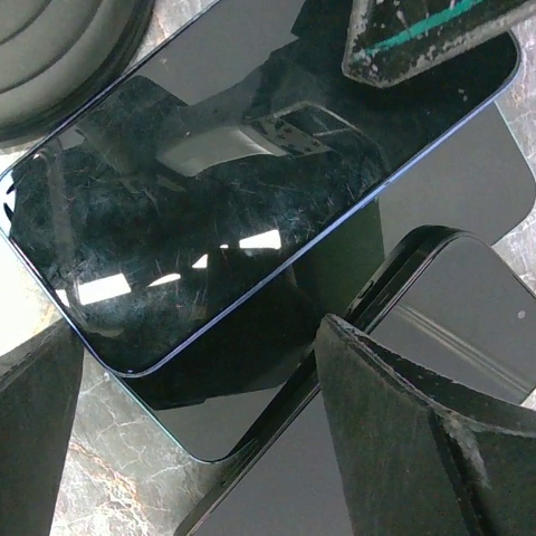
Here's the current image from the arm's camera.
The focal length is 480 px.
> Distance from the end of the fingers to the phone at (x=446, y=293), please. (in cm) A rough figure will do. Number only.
8
